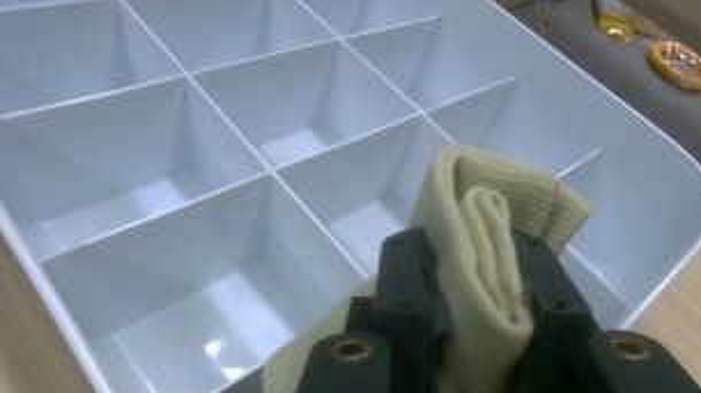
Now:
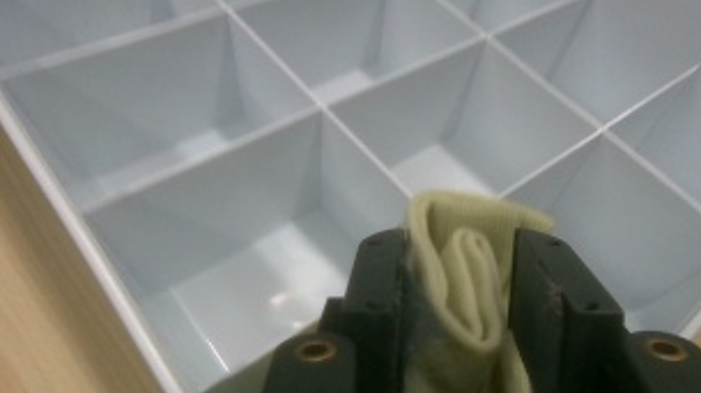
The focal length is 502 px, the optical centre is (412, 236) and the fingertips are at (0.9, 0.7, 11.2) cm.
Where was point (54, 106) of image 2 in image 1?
[11, 155]
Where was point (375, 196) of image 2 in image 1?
[316, 251]
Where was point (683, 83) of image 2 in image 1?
[589, 163]
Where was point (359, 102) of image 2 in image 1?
[306, 167]
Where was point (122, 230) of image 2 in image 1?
[75, 276]
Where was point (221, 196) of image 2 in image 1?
[173, 249]
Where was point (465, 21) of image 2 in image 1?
[404, 99]
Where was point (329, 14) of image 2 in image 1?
[282, 82]
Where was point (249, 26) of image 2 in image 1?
[206, 92]
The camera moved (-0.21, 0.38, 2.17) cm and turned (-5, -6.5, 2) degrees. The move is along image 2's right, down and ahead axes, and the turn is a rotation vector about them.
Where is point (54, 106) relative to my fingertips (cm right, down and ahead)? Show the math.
Same point in image 1: (11, 155)
Lens distortion: small
Corrected for the turn = (11, 155) rotated by (5, 6.5, -2) degrees = (88, 130)
Disparity in x = 88 - 54 = 34 px
Pixels from centre = 88 - 412 = -324 px
Depth = (focal length * move right - pixels from centre * move ahead) / disparity = (502 * (-0.21) - (-324) * 2.17) / 34 = (-105.42 - (-703.08)) / 34 = 597.66 / 34 = 17.6 cm
Right of the camera ~ -12.7 cm
Down from the camera ~ -4.6 cm
From the fingertips = (right, down, depth) - fingertips = (-12.7, -4.6, 17.6) - (0.9, 0.7, 11.2) = (-13.6, -5.3, 6.4) cm
Between the fingers? no
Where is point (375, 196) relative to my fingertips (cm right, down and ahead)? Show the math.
Same point in image 1: (316, 251)
Lens distortion: small
Corrected for the turn = (316, 251) rotated by (5, 6.5, -2) degrees = (374, 210)
Disparity in y = 210 - 196 = 14 px
Pixels from centre = 210 - 236 = -26 px
Depth = (focal length * move down - pixels from centre * move ahead) / disparity = (502 * 0.38 - (-26) * 2.17) / 14 = (190.76 - (-56.42)) / 14 = 247.18 / 14 = 17.7 cm
Right of the camera = (x - centre x) * depth / focal length = (375 - 412) * 17.7 / 502 = -1.3 cm
Down from the camera = (y - centre y) * depth / focal length = (196 - 236) * 17.7 / 502 = -1.4 cm
From the fingertips = (right, down, depth) - fingertips = (-1.3, -1.4, 17.7) - (0.9, 0.7, 11.2) = (-2.2, -2.1, 6.5) cm
Between the fingers? no
